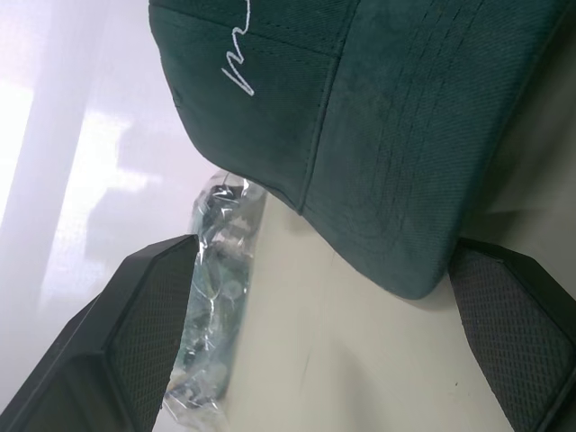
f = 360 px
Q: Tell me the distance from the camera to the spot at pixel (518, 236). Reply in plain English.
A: Close to 3.6 in.
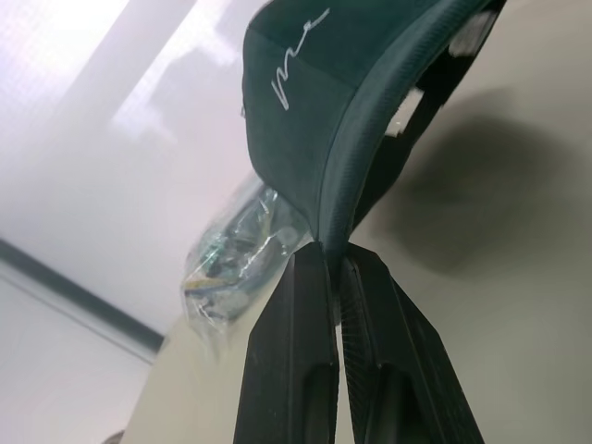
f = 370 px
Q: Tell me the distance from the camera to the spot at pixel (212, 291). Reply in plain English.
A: Close to 16.9 in.
